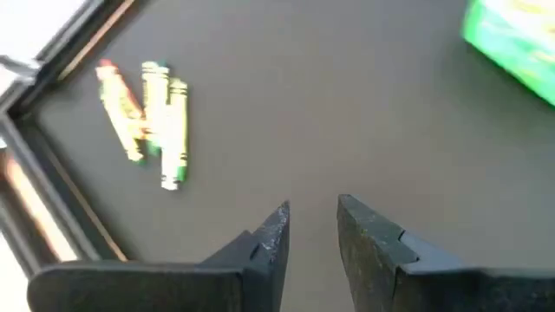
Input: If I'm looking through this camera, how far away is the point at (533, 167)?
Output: about 8 inches
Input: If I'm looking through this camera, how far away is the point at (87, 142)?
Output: about 11 inches
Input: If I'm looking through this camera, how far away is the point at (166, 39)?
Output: about 11 inches
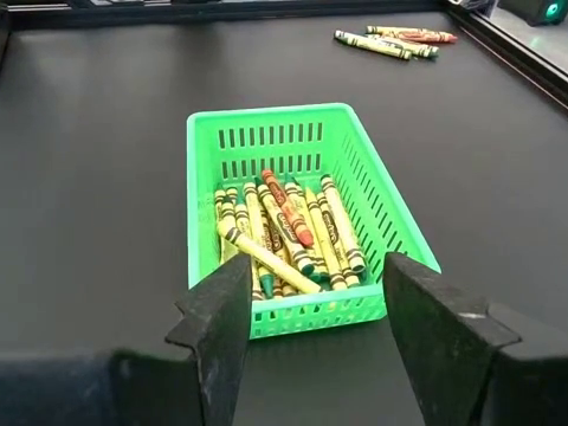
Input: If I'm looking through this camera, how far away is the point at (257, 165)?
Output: about 11 inches
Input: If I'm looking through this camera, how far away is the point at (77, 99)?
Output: about 15 inches
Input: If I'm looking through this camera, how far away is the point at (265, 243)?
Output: about 9 inches
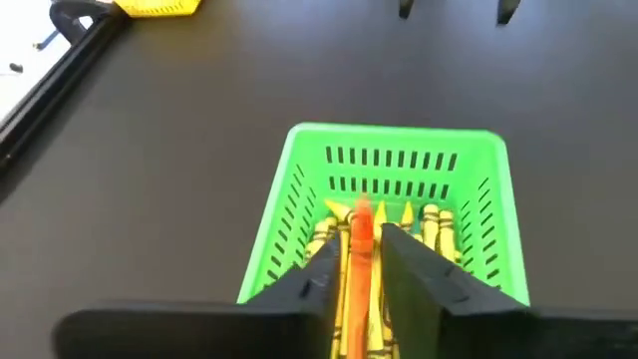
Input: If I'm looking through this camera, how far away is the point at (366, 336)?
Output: about 6 inches
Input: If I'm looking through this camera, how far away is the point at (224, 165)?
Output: about 10 inches
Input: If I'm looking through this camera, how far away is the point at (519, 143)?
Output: about 9 inches
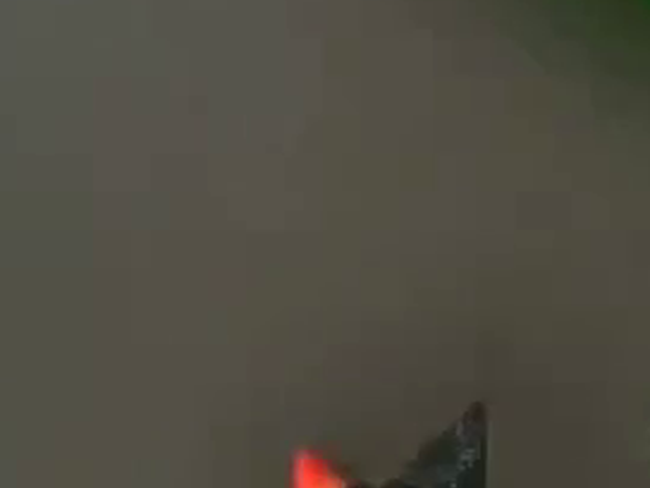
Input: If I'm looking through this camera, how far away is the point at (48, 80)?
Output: about 8 inches
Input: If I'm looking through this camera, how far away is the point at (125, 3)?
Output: about 8 inches
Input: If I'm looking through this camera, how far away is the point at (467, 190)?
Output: about 7 inches
